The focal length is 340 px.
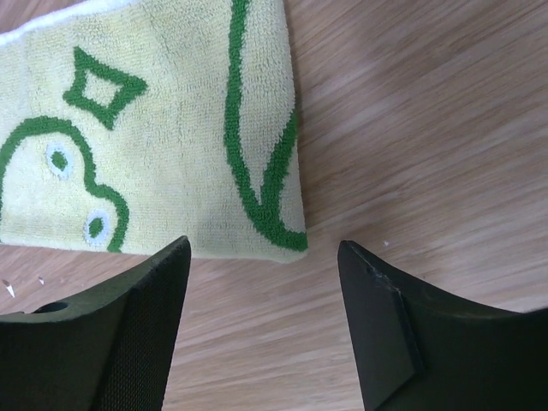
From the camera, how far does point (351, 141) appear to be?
0.14 meters

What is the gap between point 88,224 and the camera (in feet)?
0.61

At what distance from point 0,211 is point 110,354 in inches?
7.94

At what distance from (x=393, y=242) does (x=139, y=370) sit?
107 millimetres

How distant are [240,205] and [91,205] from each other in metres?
0.09

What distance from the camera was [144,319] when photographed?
9.3cm

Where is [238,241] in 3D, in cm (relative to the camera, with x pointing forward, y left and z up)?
(15.1, 1.6, -1.5)

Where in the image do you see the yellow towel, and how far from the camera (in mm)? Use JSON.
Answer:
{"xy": [128, 128], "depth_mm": 159}

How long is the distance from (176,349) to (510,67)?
22.8 centimetres

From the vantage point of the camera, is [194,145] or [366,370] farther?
[194,145]

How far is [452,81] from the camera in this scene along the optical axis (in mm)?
119

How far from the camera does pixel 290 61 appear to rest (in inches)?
5.16

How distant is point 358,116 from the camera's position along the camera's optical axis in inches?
5.30

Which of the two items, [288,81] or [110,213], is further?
[110,213]

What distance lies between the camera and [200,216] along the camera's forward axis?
0.16m

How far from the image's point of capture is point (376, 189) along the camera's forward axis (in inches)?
5.54

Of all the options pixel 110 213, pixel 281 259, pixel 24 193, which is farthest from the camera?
pixel 24 193

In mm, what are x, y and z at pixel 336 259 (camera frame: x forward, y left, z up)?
(157, -29, -24)
